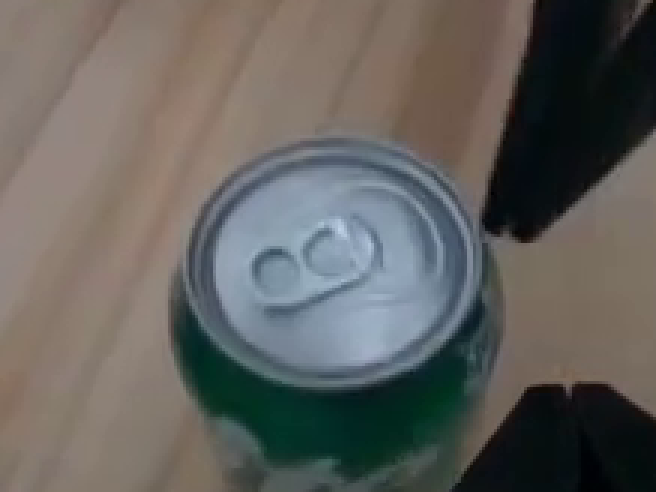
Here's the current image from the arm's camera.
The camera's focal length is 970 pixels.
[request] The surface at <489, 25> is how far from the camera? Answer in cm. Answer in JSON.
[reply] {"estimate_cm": 38.2}
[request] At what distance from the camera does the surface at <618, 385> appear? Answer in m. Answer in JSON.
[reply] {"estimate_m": 0.295}
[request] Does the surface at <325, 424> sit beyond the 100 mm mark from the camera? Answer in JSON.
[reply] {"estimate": true}
